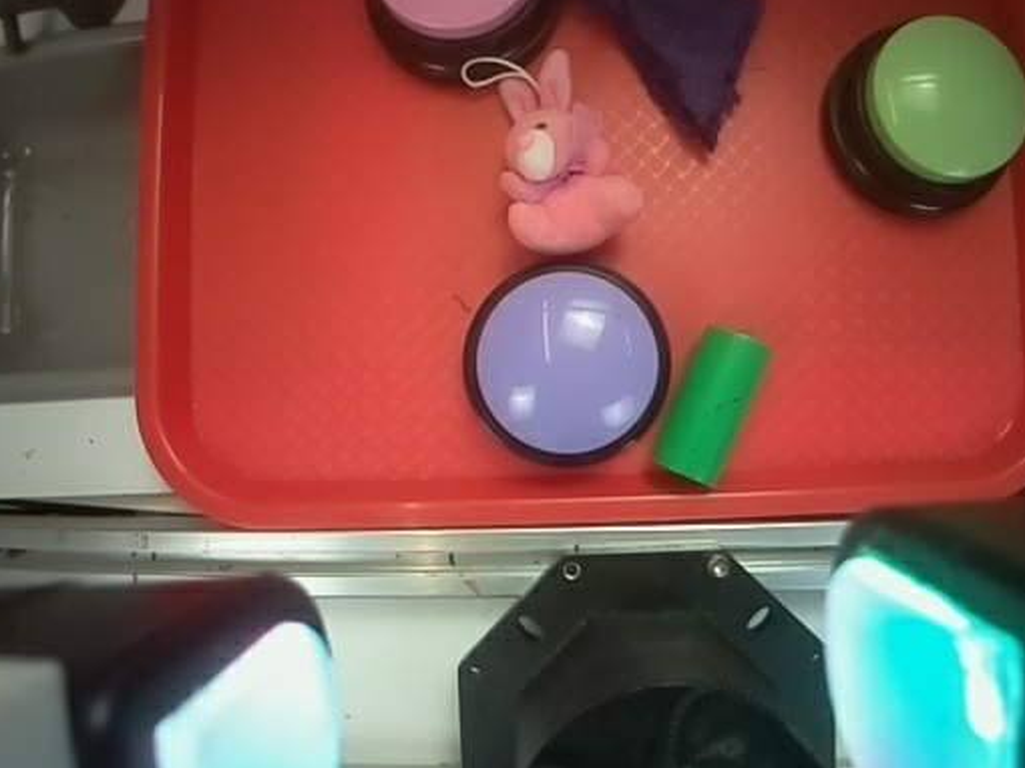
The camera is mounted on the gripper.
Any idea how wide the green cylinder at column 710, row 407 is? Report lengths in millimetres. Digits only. 28
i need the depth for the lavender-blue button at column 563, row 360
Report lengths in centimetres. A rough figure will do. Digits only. 25
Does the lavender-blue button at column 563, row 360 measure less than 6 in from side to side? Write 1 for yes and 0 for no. 1
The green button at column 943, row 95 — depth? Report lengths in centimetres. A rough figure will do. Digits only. 26
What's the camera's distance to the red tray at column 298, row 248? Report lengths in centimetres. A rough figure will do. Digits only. 28
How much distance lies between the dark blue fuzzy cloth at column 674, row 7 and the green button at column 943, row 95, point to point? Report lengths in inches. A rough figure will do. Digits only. 5
